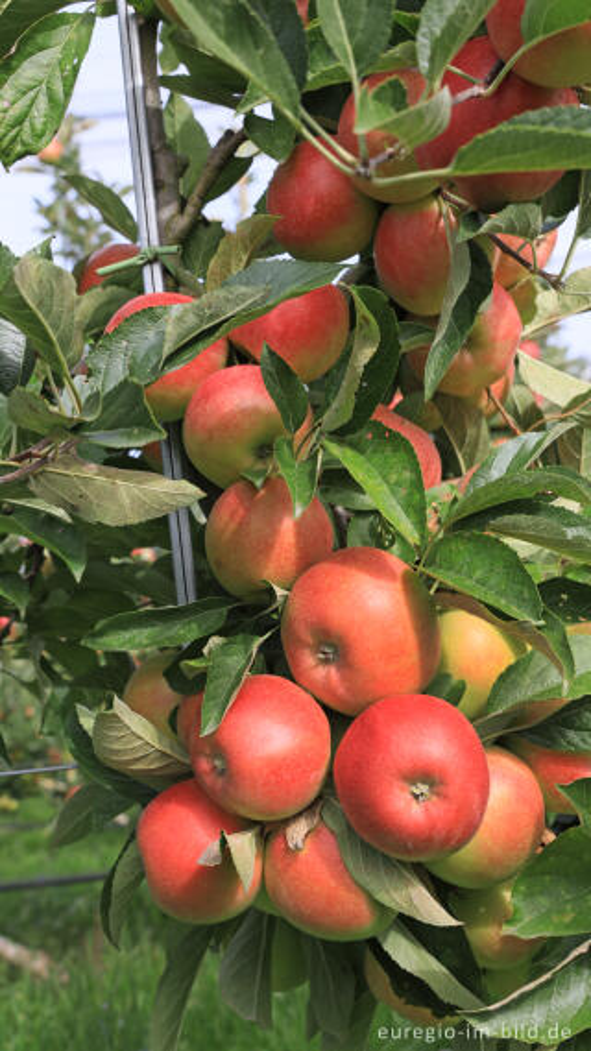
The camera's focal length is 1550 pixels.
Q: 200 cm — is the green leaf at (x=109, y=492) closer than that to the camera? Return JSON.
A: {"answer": true}
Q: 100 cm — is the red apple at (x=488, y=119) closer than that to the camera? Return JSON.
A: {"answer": true}
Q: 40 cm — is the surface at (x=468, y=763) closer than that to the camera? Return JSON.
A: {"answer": false}
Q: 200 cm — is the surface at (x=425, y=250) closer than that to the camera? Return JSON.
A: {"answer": true}
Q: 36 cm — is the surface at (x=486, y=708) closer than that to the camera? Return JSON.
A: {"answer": false}
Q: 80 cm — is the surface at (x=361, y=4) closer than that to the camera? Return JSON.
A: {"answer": true}
